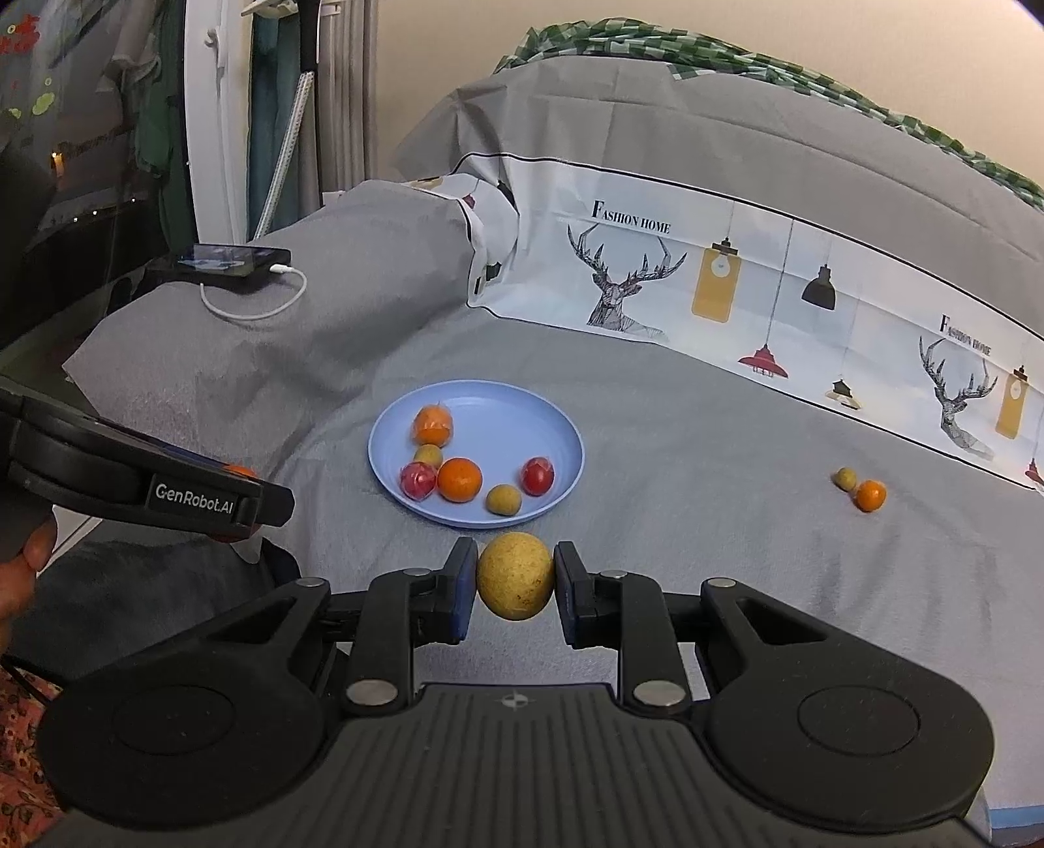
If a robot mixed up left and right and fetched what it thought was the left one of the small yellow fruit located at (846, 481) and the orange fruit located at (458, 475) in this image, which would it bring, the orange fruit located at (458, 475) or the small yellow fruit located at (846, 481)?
the small yellow fruit
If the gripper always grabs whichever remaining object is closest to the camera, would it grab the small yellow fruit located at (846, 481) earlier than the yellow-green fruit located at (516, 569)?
no
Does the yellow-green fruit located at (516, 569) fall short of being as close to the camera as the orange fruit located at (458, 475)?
no
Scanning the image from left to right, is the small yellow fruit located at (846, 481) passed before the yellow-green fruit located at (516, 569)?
no
